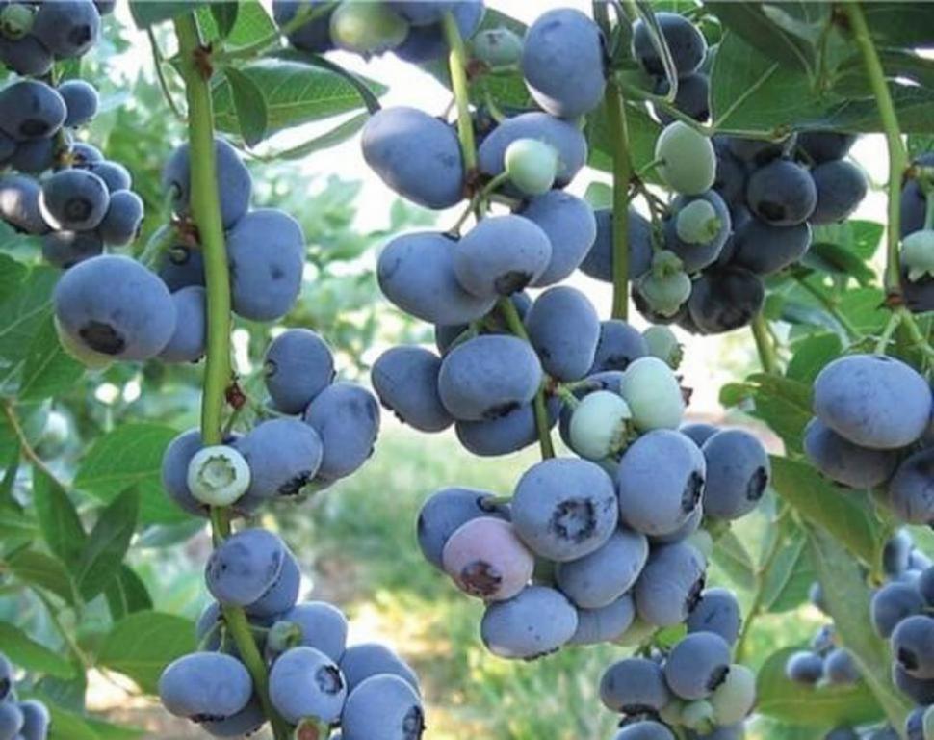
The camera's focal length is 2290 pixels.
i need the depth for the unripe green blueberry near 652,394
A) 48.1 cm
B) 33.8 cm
B)
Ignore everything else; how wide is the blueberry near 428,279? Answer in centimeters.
1.7 cm
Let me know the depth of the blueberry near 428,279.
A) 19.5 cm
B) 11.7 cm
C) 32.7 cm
C)
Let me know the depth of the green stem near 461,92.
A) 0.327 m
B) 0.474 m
A)
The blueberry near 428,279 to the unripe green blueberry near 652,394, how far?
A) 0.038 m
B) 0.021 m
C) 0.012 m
A)
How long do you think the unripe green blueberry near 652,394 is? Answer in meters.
0.011 m
